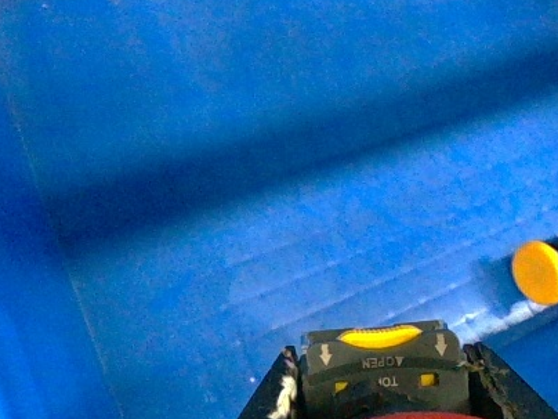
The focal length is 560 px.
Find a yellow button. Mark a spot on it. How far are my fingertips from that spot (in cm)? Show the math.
Where the fingertips would meet: at (384, 367), depth ≈ 10.0 cm
Yellow button: at (539, 266), depth ≈ 32.1 cm
Forward = object depth − fingertip depth = 32.1 − 10.0 = 22.1 cm
Right of the fingertips ≈ 10.8 cm
Down from the fingertips ≈ -0.8 cm
Distance = √(forward² + right² + down²) = √(22.1² + 10.8² + (-0.8)²) = 24.6 cm
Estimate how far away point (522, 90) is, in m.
0.398
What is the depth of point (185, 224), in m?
0.307
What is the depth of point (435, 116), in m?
0.372
